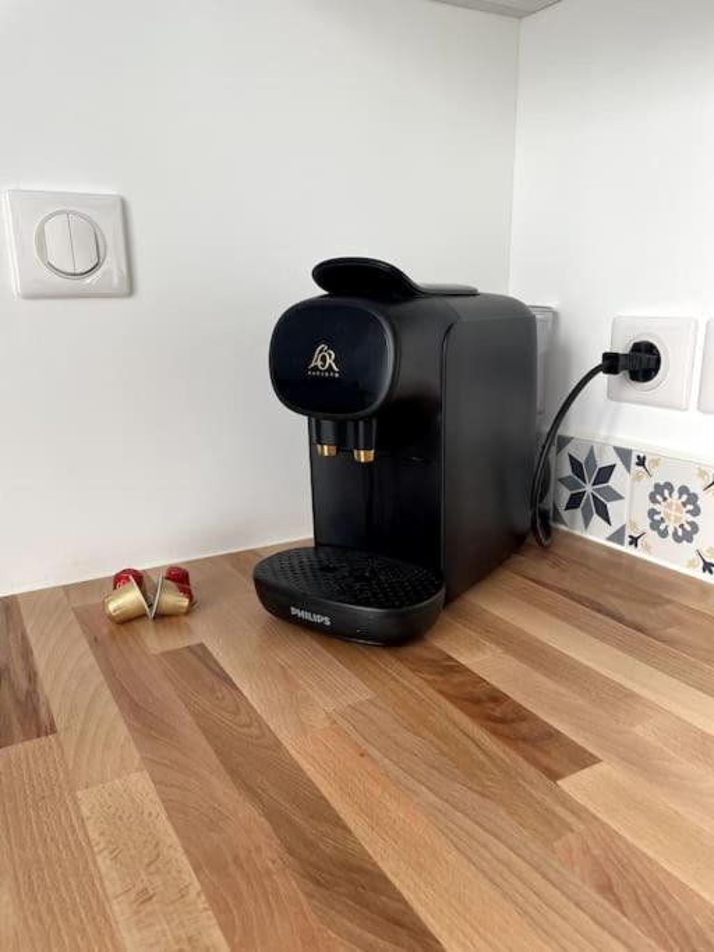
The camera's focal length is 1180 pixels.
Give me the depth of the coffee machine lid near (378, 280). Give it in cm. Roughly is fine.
90 centimetres
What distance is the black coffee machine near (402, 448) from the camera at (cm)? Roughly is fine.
95 centimetres
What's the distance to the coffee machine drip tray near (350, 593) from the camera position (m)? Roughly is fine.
0.92 metres
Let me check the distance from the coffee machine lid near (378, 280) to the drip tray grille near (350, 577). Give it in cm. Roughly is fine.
24 centimetres
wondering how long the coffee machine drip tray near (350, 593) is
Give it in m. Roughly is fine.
0.15 metres
